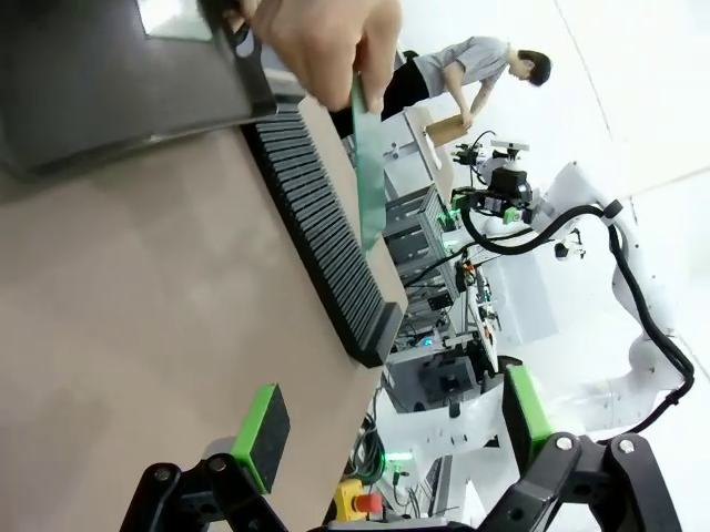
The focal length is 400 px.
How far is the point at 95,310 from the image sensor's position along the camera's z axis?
0.890 feet

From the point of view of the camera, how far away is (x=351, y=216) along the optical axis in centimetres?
79.7

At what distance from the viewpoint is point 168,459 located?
0.934 ft

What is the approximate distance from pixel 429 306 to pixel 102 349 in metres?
2.47

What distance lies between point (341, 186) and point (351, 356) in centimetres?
35.7

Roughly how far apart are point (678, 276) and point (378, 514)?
4741 mm

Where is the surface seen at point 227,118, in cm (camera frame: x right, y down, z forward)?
(-17.1, -20.9, 49.9)

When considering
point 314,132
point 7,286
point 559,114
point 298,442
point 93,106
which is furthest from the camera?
point 559,114

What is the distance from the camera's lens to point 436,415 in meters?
0.85

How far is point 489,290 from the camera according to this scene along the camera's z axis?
2.69 metres

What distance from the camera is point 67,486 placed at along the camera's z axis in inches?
7.72

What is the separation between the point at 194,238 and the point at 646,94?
14.622 feet

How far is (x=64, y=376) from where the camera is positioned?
0.23 metres

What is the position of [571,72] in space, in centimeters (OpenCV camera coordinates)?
(213.2, -195.9, 320.5)

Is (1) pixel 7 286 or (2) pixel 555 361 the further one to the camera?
(2) pixel 555 361

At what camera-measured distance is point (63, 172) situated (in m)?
0.27

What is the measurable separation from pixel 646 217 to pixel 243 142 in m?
4.46

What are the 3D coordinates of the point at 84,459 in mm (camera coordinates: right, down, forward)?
(-192, 133, 218)

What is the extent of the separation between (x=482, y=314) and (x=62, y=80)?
2580 mm

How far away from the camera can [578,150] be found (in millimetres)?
3493

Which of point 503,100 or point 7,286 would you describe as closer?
point 7,286

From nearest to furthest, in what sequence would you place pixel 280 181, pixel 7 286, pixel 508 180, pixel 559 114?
pixel 7 286 → pixel 280 181 → pixel 508 180 → pixel 559 114

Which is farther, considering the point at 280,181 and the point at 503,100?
the point at 503,100
